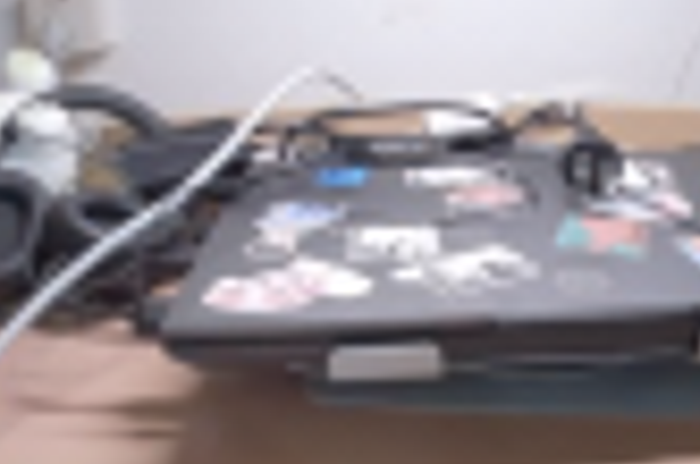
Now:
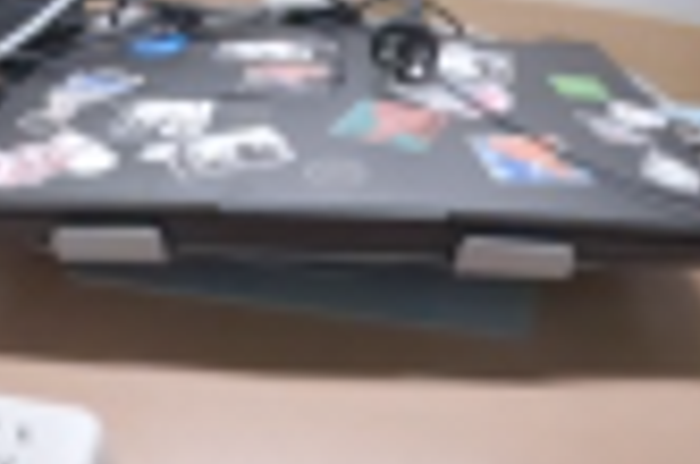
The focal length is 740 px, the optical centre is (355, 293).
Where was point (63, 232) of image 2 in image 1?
[340, 351]
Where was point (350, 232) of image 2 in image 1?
[611, 332]
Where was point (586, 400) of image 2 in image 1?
out of view
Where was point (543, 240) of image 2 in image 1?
out of view
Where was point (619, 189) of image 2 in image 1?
out of view
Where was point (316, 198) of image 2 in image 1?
[578, 304]
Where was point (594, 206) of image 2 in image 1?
out of view
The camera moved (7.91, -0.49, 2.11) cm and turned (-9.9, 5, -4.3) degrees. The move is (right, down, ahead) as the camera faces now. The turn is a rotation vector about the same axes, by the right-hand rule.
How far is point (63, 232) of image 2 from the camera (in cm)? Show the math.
In image 1: (340, 351)
Lens distortion: too large to triangulate
Depth by eye: about 26.3 cm
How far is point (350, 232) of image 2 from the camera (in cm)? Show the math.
In image 1: (611, 332)
Lens distortion: too large to triangulate
Depth by eye: about 26.7 cm
